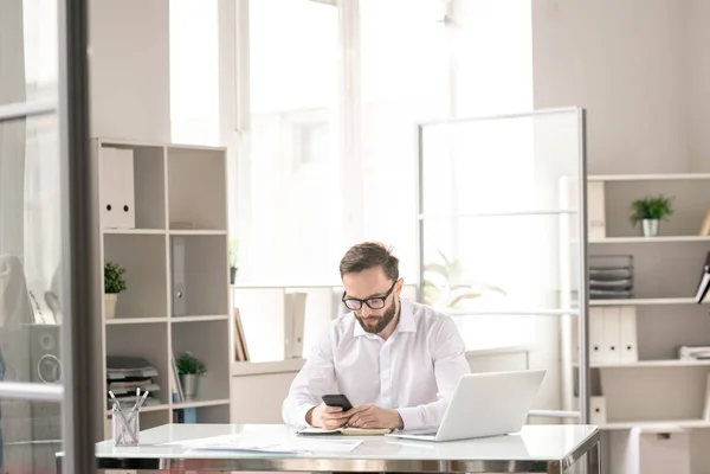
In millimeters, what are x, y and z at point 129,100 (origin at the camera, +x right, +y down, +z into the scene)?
(-990, -600, 5082)

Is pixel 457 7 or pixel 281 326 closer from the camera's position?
pixel 281 326

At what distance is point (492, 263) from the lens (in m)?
5.80

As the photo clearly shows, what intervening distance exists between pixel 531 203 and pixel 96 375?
163 inches

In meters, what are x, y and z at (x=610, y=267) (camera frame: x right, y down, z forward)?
(1.41, 0.17, 6.42)

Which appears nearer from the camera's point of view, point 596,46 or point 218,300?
point 218,300

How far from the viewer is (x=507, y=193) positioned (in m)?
5.79

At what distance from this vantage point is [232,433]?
13.0 ft

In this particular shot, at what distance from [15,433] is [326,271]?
4.30 meters

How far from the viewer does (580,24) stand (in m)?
6.72

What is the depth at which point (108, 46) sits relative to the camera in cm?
502

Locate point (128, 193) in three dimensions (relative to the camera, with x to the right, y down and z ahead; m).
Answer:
(-0.93, -0.18, 4.77)

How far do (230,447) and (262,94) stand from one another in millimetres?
2795

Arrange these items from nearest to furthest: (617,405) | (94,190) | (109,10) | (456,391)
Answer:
(94,190)
(456,391)
(109,10)
(617,405)

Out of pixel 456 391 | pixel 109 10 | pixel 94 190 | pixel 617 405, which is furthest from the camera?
pixel 617 405

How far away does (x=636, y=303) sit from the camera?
636 centimetres

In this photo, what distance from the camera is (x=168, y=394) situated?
485 centimetres

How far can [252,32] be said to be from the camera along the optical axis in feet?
19.5

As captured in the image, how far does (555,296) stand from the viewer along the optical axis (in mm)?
5688

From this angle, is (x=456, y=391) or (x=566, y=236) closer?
(x=456, y=391)

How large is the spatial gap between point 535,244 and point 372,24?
5.58 ft

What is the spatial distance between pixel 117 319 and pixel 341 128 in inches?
82.5

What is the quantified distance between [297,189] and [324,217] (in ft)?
0.85
